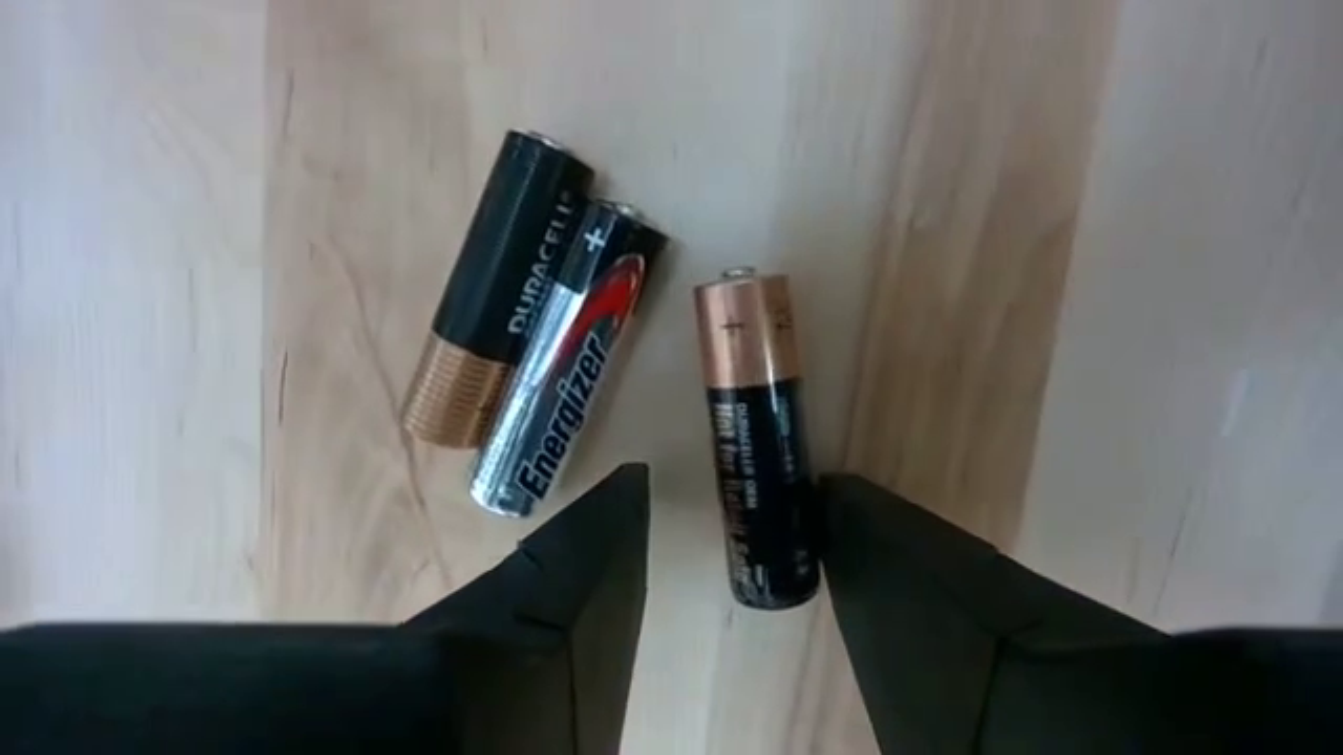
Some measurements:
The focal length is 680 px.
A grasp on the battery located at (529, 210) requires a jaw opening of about 1.2 centimeters.
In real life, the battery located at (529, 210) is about 4.3 centimeters long.
